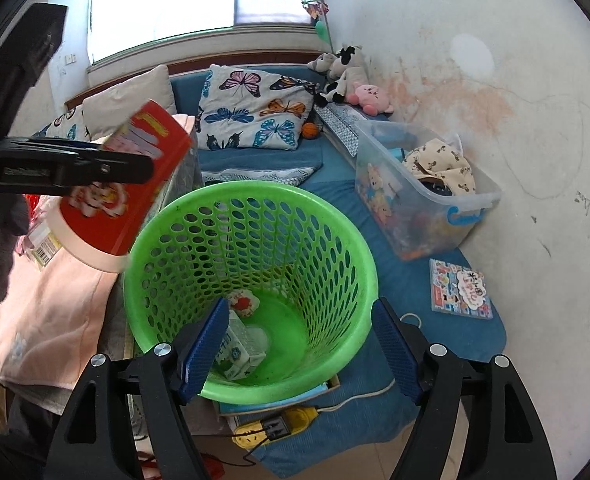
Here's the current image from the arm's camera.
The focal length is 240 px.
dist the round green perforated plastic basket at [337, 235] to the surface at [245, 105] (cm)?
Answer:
103.8 centimeters
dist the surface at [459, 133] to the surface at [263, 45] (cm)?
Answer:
165.4 centimeters
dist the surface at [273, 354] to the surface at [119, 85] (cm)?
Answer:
146.3 centimeters
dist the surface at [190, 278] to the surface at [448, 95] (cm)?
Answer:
89.0 centimeters
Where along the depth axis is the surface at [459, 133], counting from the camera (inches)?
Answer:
23.1 inches
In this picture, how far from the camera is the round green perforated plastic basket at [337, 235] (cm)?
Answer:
28.9 centimeters
